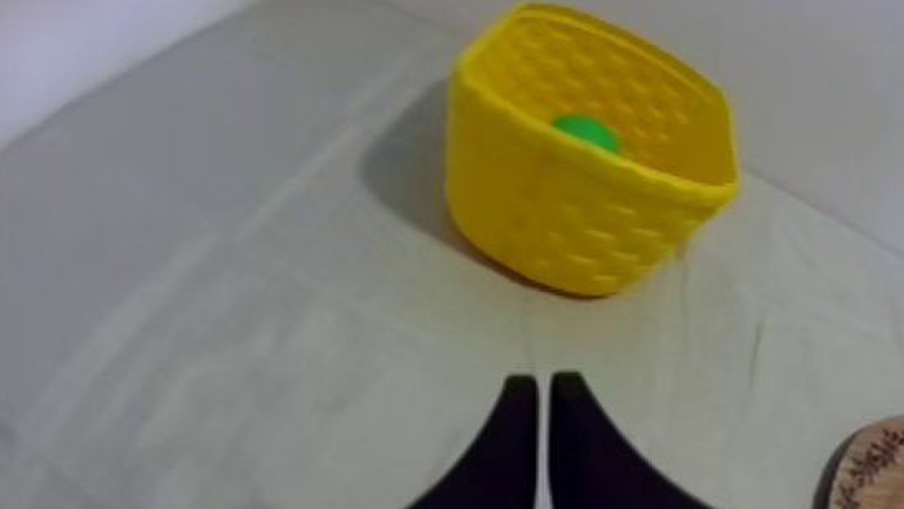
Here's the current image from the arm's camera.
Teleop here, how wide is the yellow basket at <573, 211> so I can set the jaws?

The physical width of the yellow basket at <573, 211> comes out to 17.7 centimetres.

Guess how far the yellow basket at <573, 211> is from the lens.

From where the picture was taken, the yellow basket at <573, 211> is about 38.3 centimetres away.

